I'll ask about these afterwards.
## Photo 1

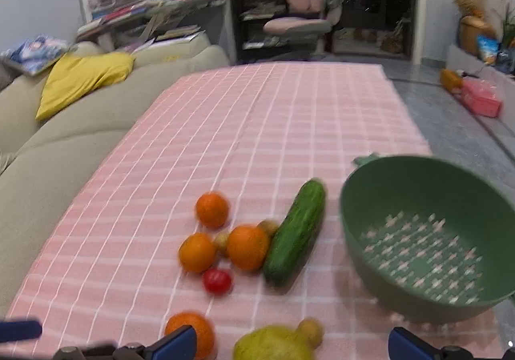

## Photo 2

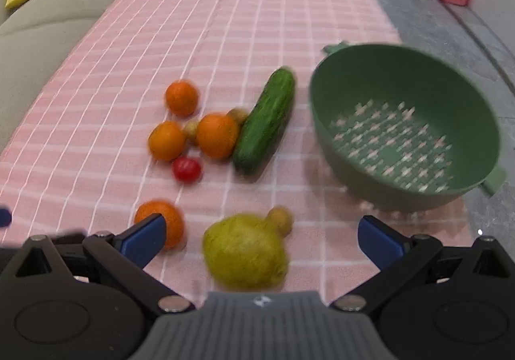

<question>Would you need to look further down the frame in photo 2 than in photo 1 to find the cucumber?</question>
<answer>no</answer>
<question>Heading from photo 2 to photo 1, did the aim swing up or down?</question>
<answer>up</answer>
